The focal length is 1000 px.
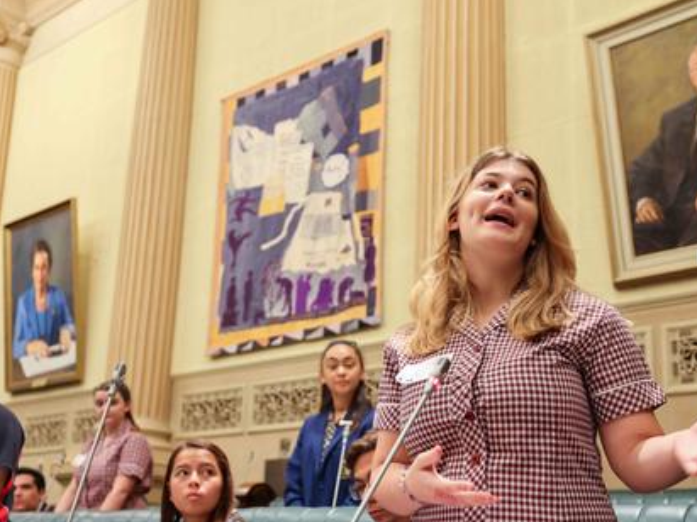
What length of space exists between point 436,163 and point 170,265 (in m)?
2.86

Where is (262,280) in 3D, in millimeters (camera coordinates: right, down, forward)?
(-627, 141, 7233)

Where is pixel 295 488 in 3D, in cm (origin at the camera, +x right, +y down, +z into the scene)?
(-24, 105, 460)

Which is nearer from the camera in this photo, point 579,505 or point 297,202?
point 579,505

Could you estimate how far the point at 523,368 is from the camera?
1462 mm

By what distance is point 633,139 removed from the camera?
5231 mm

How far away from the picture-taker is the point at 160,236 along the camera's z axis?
800 centimetres

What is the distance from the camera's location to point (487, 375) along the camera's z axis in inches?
58.5

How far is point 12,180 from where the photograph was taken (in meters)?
10.4

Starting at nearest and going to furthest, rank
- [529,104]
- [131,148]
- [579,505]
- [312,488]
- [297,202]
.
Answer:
[579,505]
[312,488]
[529,104]
[297,202]
[131,148]

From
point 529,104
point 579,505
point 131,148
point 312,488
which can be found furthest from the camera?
point 131,148

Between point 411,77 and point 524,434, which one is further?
point 411,77

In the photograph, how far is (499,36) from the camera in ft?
20.3

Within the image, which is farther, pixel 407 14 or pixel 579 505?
pixel 407 14

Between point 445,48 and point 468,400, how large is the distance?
16.4 feet

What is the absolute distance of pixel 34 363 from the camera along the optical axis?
29.9 ft

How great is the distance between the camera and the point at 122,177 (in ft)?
29.2

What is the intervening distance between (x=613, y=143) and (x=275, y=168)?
2.86 metres

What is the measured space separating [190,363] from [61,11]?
4.75 metres

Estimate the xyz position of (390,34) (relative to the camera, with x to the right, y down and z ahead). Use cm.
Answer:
(30, -158, 697)

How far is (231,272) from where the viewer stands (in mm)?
7525

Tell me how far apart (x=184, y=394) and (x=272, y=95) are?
2.41 metres

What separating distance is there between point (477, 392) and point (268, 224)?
5.90m
